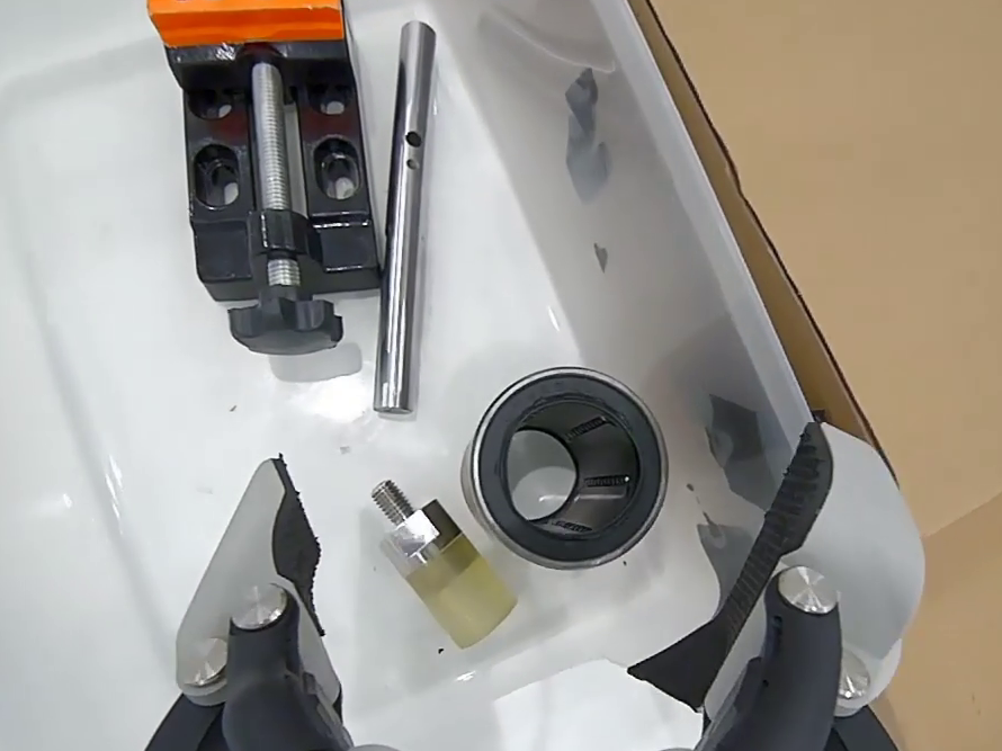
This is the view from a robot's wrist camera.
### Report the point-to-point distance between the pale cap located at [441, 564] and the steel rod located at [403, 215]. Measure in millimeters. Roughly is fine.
About 124 millimetres.

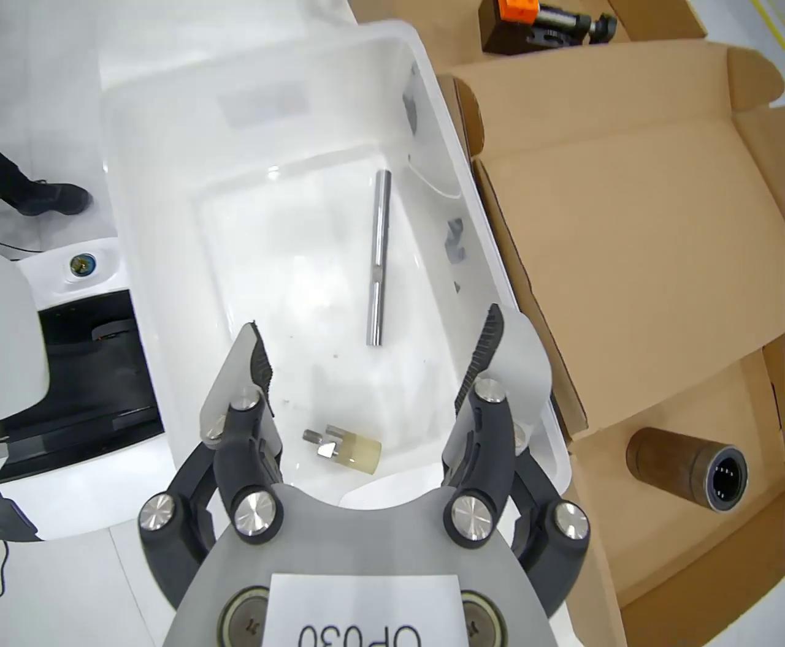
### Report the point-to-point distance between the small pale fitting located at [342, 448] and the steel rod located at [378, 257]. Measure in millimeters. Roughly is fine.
About 152 millimetres.

